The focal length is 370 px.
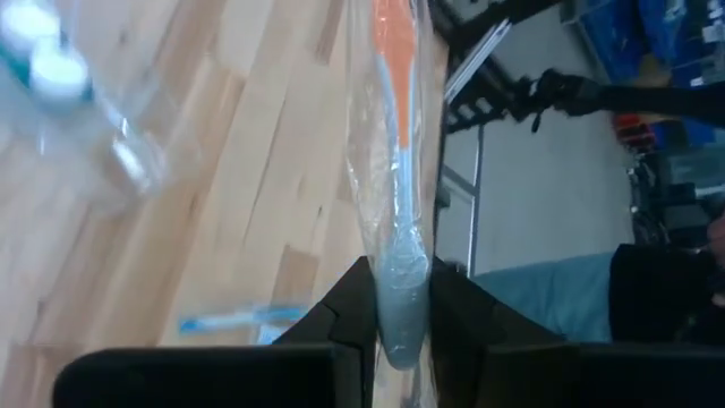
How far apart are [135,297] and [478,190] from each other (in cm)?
226.1

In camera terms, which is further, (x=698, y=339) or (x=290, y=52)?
(x=698, y=339)

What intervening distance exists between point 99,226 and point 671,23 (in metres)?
5.526

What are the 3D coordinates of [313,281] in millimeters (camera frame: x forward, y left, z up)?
(387, 54, -78)

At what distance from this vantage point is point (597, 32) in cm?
398.4

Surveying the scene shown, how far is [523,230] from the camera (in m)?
2.717

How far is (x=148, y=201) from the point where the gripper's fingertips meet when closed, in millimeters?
257

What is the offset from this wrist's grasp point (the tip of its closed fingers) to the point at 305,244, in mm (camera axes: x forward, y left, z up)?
(278, 73, -20)

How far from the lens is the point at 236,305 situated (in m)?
0.327

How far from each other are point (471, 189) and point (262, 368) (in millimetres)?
2385

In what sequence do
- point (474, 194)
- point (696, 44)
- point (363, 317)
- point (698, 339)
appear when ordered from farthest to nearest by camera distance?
point (696, 44)
point (474, 194)
point (698, 339)
point (363, 317)

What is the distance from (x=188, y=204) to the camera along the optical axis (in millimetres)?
311

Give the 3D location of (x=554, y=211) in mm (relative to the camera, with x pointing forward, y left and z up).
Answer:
(3168, -1645, -34)

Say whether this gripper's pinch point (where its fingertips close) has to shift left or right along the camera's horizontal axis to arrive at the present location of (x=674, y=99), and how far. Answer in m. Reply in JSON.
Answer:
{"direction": "right", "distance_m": 0.467}

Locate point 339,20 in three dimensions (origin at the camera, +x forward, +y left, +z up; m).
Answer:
(0.472, 0.033, 0.241)

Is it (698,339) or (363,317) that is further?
(698,339)

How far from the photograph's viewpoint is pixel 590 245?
372.5cm

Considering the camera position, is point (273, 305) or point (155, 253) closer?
point (155, 253)

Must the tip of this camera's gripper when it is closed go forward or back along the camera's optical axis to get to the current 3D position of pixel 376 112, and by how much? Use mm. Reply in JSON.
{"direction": "back", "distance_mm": 21}

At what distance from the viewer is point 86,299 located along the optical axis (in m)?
0.254

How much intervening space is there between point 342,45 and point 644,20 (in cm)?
496.6

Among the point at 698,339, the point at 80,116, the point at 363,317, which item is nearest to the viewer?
the point at 363,317

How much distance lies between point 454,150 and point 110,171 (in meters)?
2.147

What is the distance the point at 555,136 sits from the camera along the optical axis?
344.8 cm

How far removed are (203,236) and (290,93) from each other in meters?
0.182

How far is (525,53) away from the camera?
10.274 ft

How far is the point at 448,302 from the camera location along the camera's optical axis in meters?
0.075
